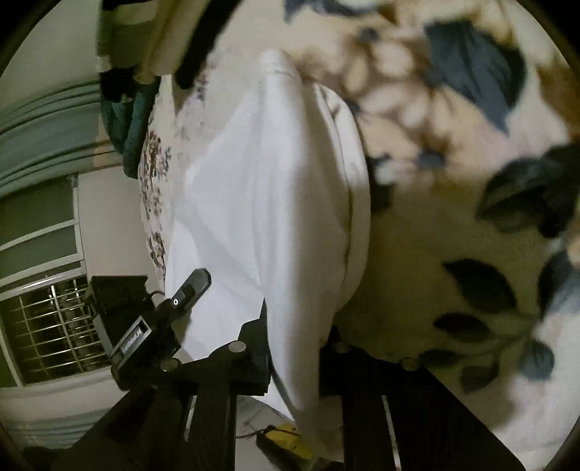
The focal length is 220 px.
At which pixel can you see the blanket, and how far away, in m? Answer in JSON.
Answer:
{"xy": [453, 225], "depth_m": 0.068}

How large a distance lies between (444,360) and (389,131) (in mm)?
109

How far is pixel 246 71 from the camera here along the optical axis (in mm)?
142

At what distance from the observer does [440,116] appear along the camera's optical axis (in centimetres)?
6.0

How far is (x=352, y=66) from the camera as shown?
0.081 m

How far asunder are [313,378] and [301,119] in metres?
0.099

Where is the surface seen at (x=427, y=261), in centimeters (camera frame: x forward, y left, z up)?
(7.9, -5.9, -0.8)

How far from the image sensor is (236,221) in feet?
0.467

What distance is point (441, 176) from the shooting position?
68 mm

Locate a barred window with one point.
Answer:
(47,330)

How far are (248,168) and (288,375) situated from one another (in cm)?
11.7

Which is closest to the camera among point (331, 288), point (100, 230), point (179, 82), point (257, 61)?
point (331, 288)

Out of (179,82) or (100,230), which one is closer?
(179,82)

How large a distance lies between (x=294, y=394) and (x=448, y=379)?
3.14 inches

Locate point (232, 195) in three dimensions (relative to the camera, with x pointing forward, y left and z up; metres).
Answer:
(0.146, 0.036, 0.032)

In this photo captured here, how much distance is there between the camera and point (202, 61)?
0.683 feet

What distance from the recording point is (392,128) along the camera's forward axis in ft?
0.257

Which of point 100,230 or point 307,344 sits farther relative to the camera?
point 100,230

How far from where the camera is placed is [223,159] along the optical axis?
156mm
